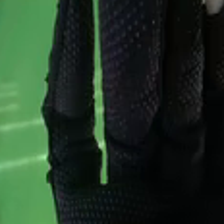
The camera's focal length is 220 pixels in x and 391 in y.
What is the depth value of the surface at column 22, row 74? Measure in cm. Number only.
120.7
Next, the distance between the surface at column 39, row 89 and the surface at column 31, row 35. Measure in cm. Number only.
16.2
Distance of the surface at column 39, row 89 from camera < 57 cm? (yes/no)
no
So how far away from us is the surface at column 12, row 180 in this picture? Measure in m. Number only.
1.279
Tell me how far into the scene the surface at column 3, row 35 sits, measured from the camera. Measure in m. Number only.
1.182
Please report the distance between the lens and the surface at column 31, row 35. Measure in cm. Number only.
118.4
